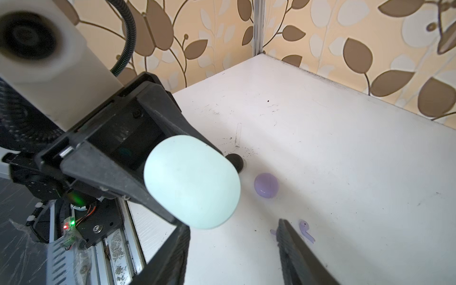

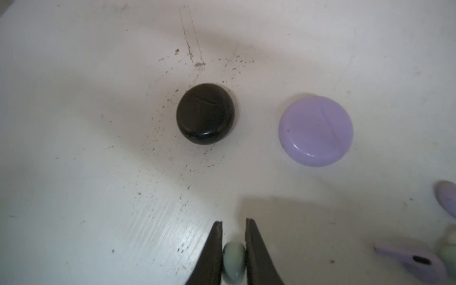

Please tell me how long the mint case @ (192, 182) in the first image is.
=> Approximately 6.3 cm
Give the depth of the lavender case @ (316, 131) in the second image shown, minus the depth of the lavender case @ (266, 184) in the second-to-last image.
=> -20.7 cm
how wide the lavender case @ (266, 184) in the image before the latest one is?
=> Approximately 4.9 cm
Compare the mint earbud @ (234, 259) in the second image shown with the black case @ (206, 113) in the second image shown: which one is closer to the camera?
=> The mint earbud
